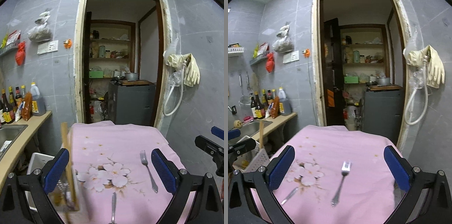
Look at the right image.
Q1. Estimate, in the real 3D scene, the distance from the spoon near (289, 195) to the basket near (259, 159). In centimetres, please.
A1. 14.1

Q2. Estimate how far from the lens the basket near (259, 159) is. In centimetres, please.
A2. 20.9

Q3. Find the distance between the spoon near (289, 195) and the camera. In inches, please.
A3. 8.5

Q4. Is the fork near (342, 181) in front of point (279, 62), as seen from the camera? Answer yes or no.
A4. yes

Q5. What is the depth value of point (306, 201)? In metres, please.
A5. 0.208

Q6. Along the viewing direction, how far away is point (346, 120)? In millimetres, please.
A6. 1764

